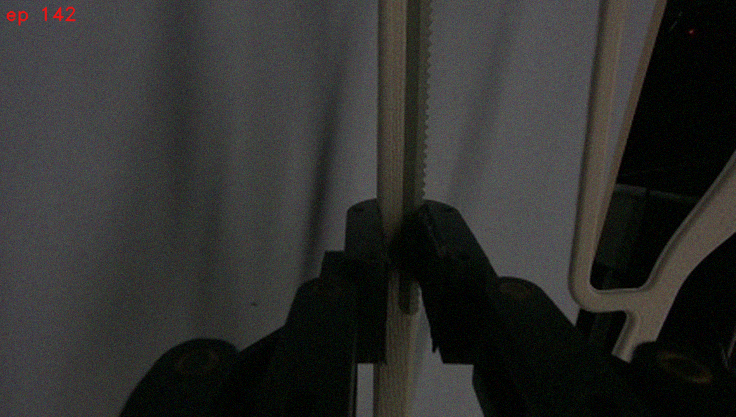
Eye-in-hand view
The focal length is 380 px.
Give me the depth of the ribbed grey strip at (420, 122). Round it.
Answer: About 8 cm.
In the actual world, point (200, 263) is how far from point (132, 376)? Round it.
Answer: About 4 cm.
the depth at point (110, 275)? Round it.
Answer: About 12 cm.
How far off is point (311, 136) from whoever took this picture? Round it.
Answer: About 16 cm.
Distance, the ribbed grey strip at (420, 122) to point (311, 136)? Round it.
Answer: About 8 cm.
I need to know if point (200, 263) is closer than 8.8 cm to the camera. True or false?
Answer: False.
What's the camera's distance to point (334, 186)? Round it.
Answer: About 17 cm.
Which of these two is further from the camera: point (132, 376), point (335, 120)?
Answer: Point (335, 120).
